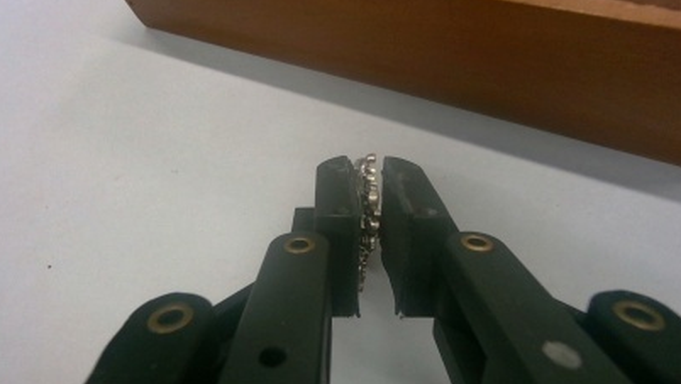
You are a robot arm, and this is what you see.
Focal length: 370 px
> Depth ordering question: the point at (x=275, y=190) in front of the point at (x=576, y=83) relative to the camera?
No
> What is the depth value of the point at (x=346, y=109)? Answer in a sentence.
The photo places the point at (x=346, y=109) at a depth of 156 millimetres.
> What's the 3D distance the point at (x=275, y=190) to the point at (x=346, y=109)? Answer in a sentence.
The actual distance between the point at (x=275, y=190) and the point at (x=346, y=109) is close to 46 millimetres.
> What's the camera's distance to the point at (x=165, y=202)? Answer in a sentence.
The point at (x=165, y=202) has a depth from the camera of 149 millimetres.
> Straight-line distance, the point at (x=622, y=141) to the point at (x=273, y=286)? Answer in a sentence.
A string stretched from the point at (x=622, y=141) to the point at (x=273, y=286) would measure 130 millimetres.
